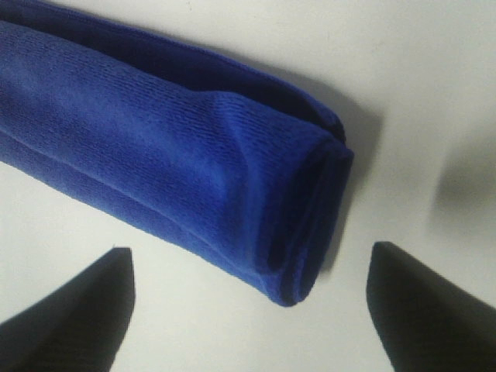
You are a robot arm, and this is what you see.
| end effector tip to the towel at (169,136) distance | 5.8 cm |
